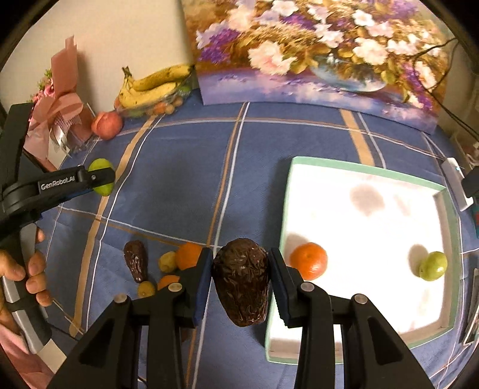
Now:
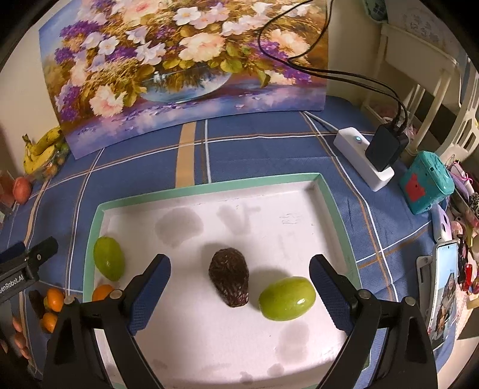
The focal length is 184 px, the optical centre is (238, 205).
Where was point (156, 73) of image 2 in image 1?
[331, 55]
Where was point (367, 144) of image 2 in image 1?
[462, 175]
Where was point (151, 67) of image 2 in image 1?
[327, 47]
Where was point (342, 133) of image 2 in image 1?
[449, 161]
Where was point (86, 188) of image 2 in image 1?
[242, 136]
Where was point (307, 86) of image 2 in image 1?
[428, 113]
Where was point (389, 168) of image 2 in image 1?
[471, 197]
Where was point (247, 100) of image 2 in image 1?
[391, 109]
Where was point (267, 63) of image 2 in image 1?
[410, 86]
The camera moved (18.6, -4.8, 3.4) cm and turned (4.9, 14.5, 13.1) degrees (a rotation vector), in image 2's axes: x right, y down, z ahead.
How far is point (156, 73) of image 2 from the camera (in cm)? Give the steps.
Match in image 1: (331, 55)
Lens distortion: too large to triangulate
Depth ≈ 23.6 cm
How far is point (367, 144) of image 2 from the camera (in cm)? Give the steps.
Match in image 1: (462, 175)
Lens distortion: too large to triangulate
Depth ≈ 23.9 cm
